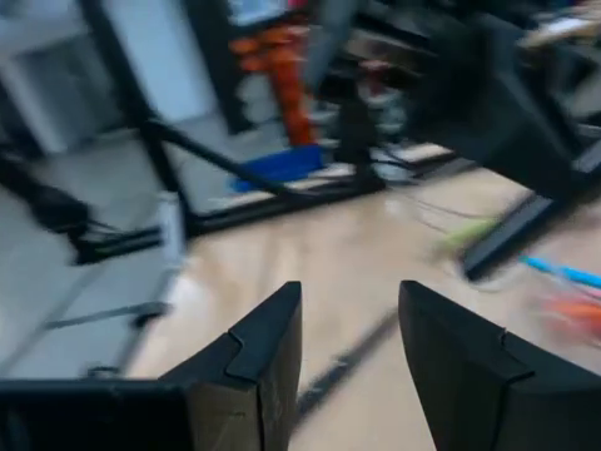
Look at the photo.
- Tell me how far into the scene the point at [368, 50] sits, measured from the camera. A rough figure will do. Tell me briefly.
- Measured from the camera, the point at [368, 50] is 17 centimetres away.
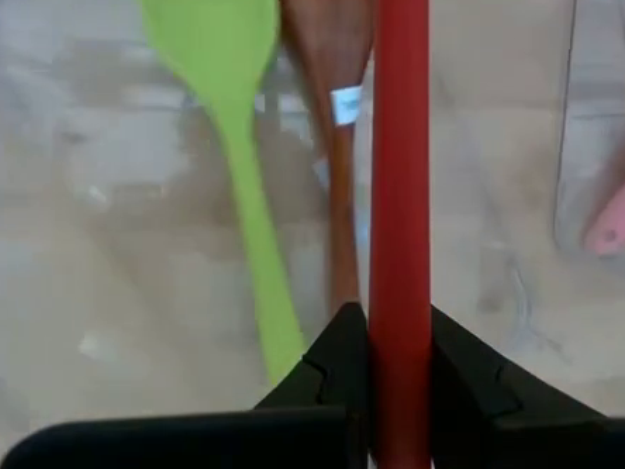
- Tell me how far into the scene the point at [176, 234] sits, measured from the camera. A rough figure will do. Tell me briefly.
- Measured from the camera, the point at [176, 234] is 18 centimetres away.
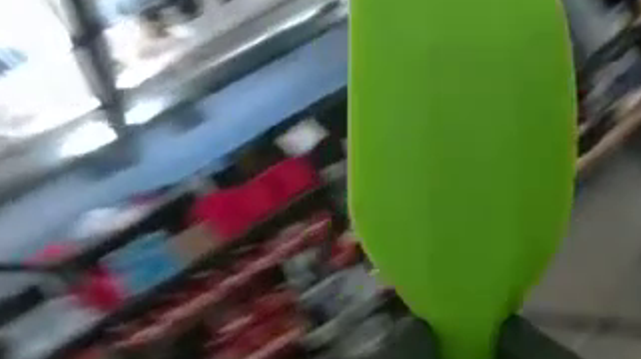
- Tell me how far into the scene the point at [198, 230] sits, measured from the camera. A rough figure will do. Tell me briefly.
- Measured from the camera, the point at [198, 230] is 235 centimetres away.
